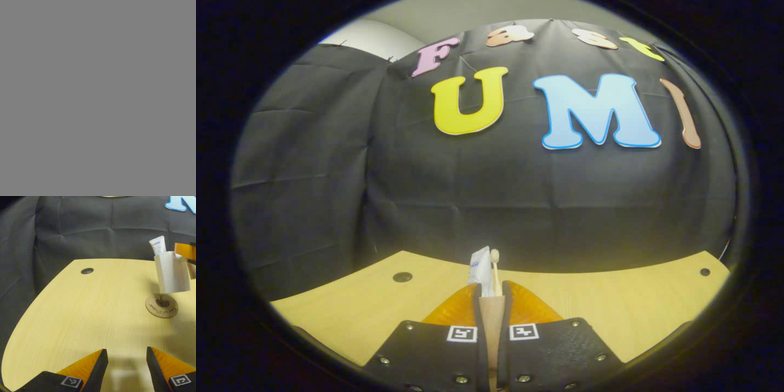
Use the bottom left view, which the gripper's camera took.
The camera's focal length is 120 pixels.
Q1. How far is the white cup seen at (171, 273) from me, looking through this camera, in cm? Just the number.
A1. 18.4

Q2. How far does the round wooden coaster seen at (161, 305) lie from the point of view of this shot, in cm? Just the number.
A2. 26.9

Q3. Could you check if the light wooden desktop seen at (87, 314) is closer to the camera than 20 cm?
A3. No

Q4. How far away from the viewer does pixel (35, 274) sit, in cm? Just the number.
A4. 81.8

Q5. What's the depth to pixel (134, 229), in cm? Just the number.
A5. 49.7

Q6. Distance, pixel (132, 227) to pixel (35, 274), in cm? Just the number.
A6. 78.9

